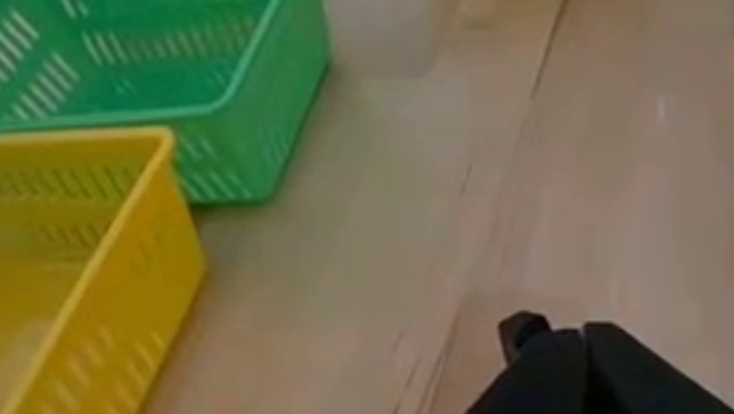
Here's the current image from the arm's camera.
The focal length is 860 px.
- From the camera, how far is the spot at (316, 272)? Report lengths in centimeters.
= 30.7
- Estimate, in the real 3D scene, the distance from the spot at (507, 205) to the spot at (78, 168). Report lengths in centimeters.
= 14.4
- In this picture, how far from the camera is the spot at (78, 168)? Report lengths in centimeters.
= 30.5
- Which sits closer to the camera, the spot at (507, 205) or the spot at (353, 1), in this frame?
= spot at (507, 205)
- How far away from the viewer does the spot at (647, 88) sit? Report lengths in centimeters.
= 31.6
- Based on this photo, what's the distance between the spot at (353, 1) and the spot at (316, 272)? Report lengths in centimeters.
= 16.7
